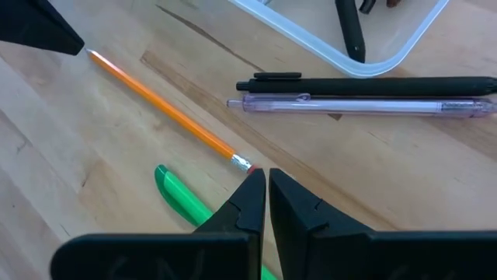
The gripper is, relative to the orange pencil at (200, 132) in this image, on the right.
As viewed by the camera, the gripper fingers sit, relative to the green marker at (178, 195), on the right.
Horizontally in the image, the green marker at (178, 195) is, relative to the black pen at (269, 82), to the left.
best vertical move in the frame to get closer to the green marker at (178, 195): down
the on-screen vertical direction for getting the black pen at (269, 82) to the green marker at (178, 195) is down
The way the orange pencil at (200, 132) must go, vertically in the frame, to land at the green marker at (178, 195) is down.
